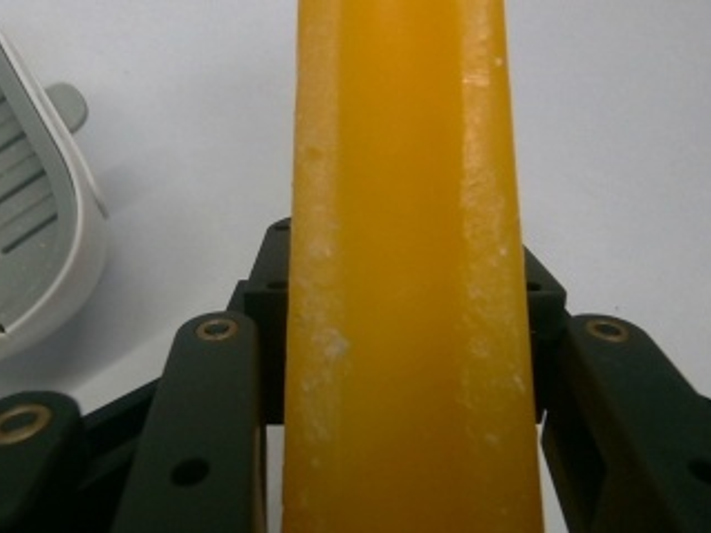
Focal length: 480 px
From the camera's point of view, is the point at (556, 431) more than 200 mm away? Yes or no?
No.

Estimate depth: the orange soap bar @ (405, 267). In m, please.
0.072 m.

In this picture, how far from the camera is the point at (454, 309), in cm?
7.1 cm.

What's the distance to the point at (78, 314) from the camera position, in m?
0.184 m.

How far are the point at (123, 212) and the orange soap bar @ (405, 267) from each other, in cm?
16.5 cm.

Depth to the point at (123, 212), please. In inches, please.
7.8 in.

